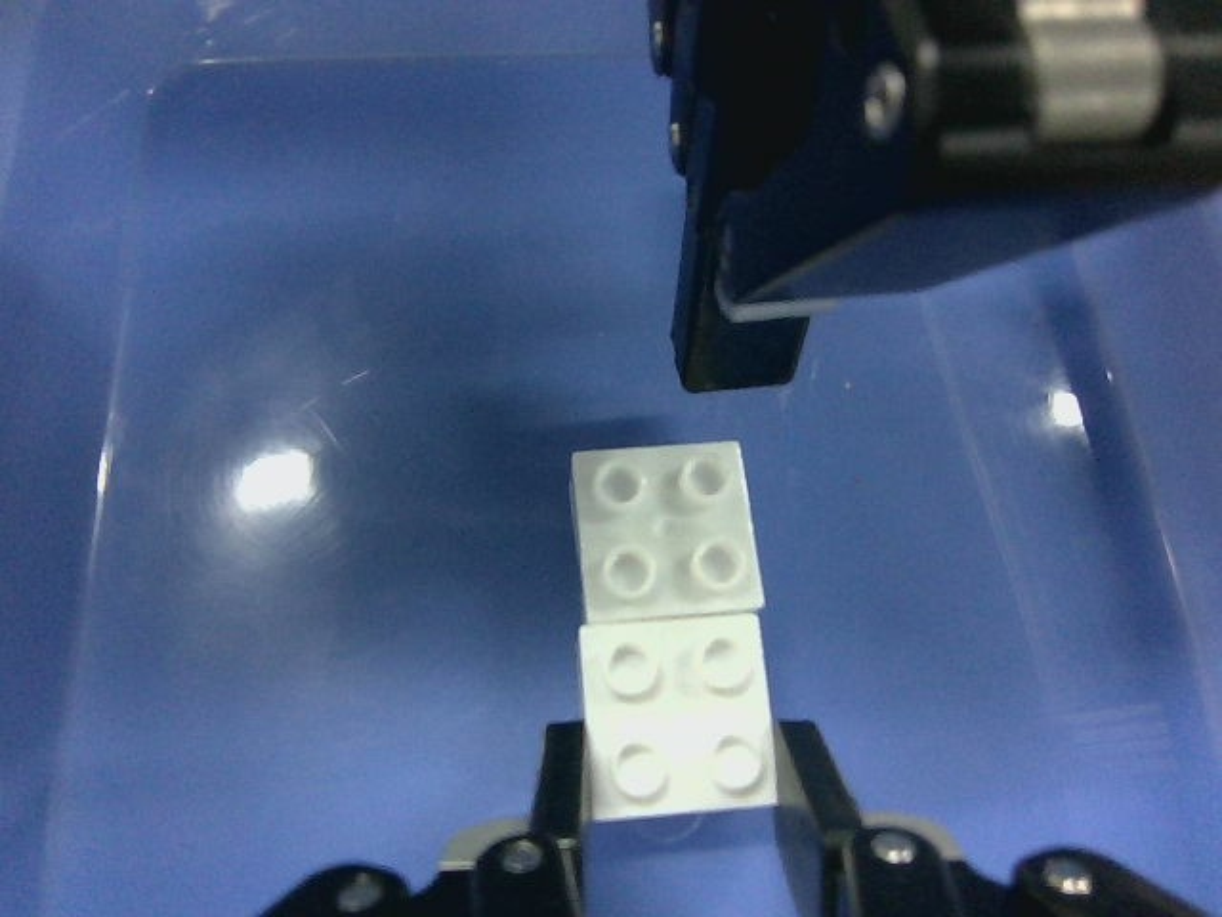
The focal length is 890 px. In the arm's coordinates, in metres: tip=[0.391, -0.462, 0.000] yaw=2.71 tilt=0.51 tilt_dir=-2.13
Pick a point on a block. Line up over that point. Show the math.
Block: at (659, 511)
Going straight down, the gripper lands at: (680, 778)
Offset right in the picture ≈ -0.004 m
Offset up in the picture ≈ 0.044 m
Picture right, in the arm's axes = (cos(yaw), sin(yaw)) = (cos(2.71), sin(2.71)) = (-0.908, 0.418)
Picture up, in the arm's axes = (-sin(yaw), cos(yaw)) = (-0.418, -0.908)
Move = offset right · picture right + offset up · picture up = -0.004 · (-0.908, 0.418) + 0.044 · (-0.418, -0.908) = (-0.015, -0.042) m
Target = tip + move = (0.391, -0.462) + (-0.015, -0.042) = (0.376, -0.504) m
Distance to move = √((-0.015)² + (-0.042)²) = 0.045 m
Already lined up (within 0.02 m)? 0.045 ≥ 0.02, so no
